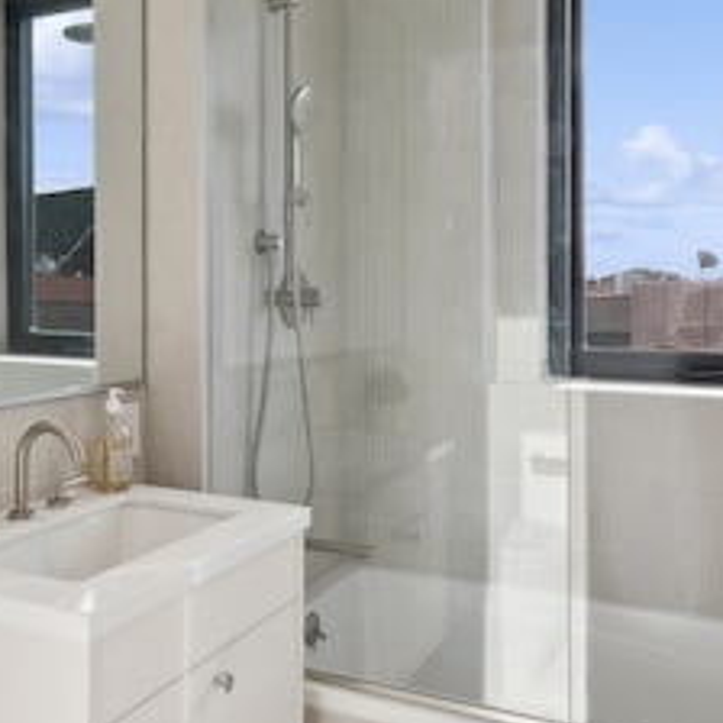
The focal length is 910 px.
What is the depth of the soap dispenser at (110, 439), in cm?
189.7
